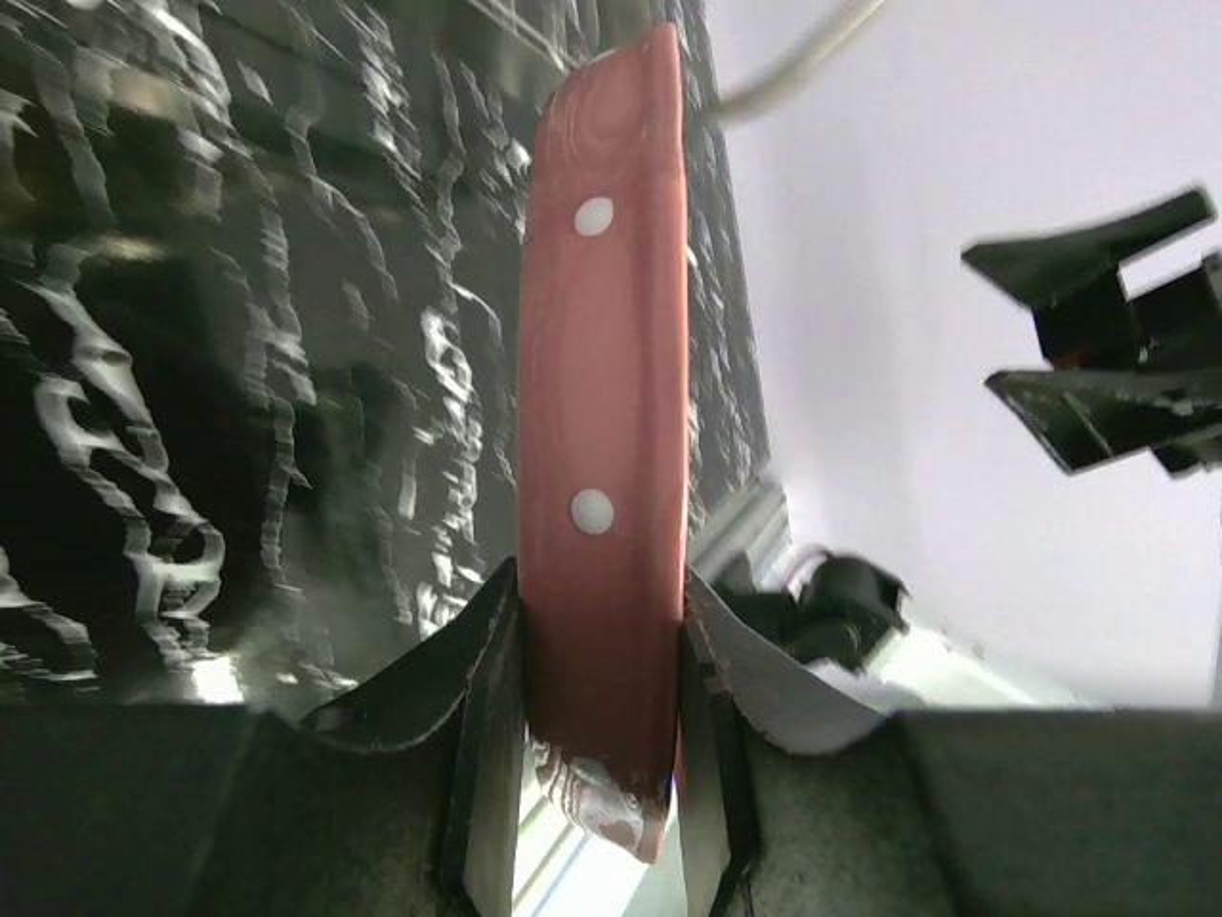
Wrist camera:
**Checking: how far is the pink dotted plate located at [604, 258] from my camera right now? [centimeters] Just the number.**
10.1

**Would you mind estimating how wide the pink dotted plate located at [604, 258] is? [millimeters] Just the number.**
23

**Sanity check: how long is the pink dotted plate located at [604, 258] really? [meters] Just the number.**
0.117

